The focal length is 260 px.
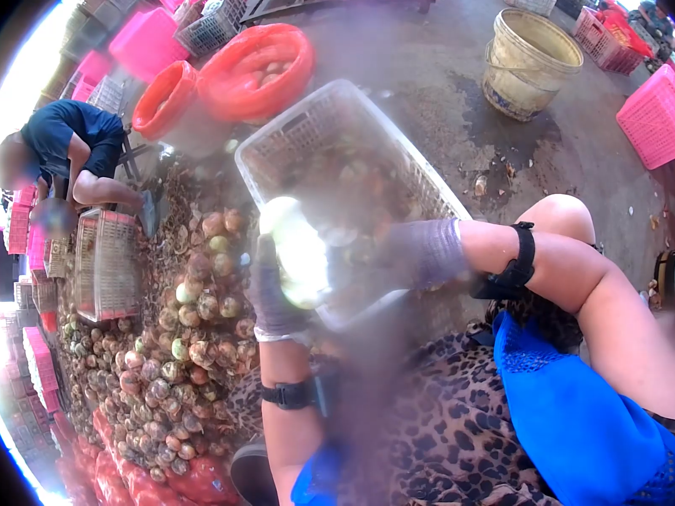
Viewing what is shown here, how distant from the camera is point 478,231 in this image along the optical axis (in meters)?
0.248

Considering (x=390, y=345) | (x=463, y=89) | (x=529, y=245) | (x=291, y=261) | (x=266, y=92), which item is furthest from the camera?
(x=463, y=89)

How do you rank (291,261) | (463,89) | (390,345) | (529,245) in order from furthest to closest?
1. (463,89)
2. (390,345)
3. (291,261)
4. (529,245)

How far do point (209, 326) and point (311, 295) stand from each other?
0.708 meters

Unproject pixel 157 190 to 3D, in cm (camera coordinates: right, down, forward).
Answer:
(-88.8, -30.8, 102.4)

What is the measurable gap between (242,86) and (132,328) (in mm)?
1202

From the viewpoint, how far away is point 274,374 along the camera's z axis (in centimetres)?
29.4

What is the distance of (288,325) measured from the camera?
30.5 centimetres

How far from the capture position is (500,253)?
232 mm

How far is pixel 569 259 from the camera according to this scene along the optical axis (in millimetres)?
205

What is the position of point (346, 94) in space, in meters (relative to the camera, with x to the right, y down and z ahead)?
(0.016, -0.421, 0.596)

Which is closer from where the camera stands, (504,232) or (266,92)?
(504,232)

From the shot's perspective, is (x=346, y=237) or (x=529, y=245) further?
(x=346, y=237)

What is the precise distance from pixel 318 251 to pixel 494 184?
70.4 centimetres

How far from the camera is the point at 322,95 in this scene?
590mm

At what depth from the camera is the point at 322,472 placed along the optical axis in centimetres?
24.3

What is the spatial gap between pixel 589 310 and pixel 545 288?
6.9 cm

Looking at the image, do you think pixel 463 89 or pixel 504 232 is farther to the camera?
pixel 463 89

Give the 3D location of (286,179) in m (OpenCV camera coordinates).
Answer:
(-0.168, -0.238, 0.811)

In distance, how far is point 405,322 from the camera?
2.236 ft

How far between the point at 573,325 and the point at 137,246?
145.5 cm

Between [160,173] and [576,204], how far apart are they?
58.40 inches

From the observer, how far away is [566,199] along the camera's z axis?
0.258m
